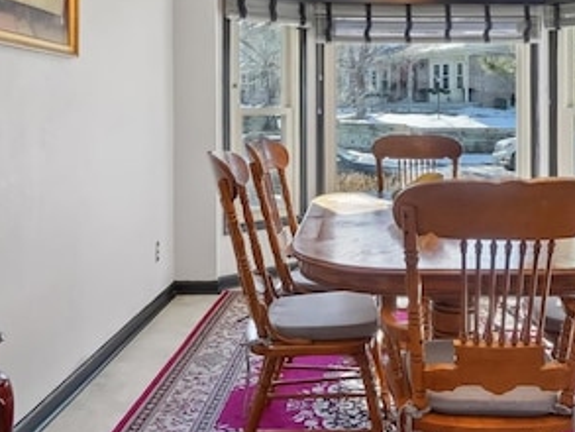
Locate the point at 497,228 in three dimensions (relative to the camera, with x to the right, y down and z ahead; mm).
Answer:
(445, 27, 1385)

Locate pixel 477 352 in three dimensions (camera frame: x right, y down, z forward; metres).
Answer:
(0.45, 0.32, 1.57)

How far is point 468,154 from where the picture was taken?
499cm

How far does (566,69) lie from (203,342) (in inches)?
122

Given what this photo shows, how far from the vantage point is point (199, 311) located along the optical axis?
4.13m

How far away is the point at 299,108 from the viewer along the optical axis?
4916 millimetres

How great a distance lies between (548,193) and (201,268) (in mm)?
3348

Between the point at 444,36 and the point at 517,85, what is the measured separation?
68 cm

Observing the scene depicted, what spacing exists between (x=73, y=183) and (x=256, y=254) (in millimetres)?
1093

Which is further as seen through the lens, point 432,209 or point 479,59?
point 479,59

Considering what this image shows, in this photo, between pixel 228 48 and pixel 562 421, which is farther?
pixel 228 48

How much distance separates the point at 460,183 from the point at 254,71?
349 cm

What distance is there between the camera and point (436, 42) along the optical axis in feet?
15.5

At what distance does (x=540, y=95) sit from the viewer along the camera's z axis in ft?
15.4

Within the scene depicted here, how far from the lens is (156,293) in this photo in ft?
13.6

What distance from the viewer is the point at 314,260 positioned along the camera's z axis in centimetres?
193

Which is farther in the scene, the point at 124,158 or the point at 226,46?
the point at 226,46

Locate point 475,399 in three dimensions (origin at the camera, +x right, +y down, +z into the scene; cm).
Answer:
(45, 44, 162)

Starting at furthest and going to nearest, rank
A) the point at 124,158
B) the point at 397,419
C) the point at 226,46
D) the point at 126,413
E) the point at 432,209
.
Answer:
the point at 226,46
the point at 124,158
the point at 126,413
the point at 397,419
the point at 432,209

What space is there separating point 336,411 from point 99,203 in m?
1.43

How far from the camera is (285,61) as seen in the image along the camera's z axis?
483cm

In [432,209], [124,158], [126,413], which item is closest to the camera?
[432,209]

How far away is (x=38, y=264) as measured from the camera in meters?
2.67
